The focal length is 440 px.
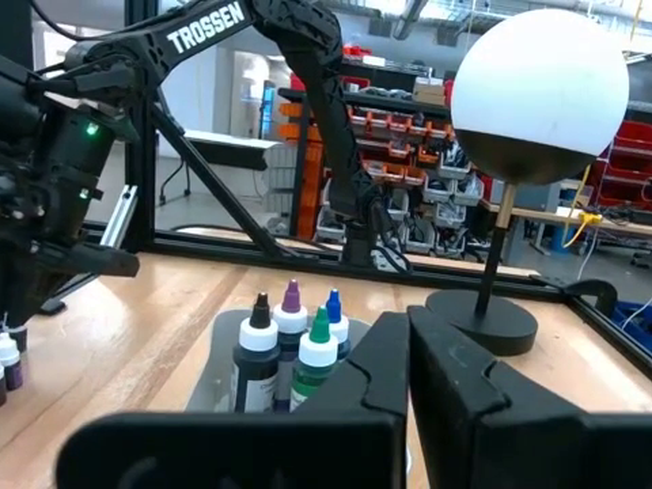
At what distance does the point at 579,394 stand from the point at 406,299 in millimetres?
271

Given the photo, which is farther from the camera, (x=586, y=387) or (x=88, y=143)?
(x=586, y=387)

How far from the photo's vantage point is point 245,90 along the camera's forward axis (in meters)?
4.657

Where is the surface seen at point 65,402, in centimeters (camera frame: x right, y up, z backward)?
(-21.2, -13.0, -37.9)

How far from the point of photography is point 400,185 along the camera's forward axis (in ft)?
7.572

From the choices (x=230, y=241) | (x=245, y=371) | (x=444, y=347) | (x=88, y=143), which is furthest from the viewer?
(x=230, y=241)

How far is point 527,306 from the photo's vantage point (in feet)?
2.274

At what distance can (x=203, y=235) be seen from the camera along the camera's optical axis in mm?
803

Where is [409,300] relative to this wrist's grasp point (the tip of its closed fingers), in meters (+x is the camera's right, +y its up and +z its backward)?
(0.107, -0.066, -0.554)

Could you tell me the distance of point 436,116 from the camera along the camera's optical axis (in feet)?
7.324

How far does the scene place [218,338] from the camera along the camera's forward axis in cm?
37.1

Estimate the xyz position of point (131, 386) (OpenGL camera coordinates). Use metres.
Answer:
(-0.172, -0.127, -0.407)

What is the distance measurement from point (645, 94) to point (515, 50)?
521.1 centimetres

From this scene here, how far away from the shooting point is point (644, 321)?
238.2cm

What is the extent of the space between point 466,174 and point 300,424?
90.87 inches

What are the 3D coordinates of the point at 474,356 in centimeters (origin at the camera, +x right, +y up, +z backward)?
(2.6, -1.9, -7.3)

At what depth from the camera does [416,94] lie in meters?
2.279

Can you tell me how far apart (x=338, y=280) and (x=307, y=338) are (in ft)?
1.307

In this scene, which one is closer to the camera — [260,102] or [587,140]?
[587,140]

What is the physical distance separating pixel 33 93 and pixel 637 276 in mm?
4179

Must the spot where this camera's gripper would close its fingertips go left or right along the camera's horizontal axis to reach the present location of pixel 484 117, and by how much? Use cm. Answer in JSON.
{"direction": "right", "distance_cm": 15.5}

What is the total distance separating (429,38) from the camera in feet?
14.862

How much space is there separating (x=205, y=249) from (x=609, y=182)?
146.98 inches

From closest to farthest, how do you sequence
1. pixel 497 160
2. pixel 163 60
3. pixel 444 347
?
pixel 444 347 → pixel 163 60 → pixel 497 160

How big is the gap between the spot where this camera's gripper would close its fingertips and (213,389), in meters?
0.288

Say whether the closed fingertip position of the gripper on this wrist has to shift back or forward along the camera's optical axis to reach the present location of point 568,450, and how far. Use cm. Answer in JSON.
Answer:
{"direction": "back", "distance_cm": 7.3}

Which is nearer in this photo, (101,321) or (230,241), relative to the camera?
(101,321)
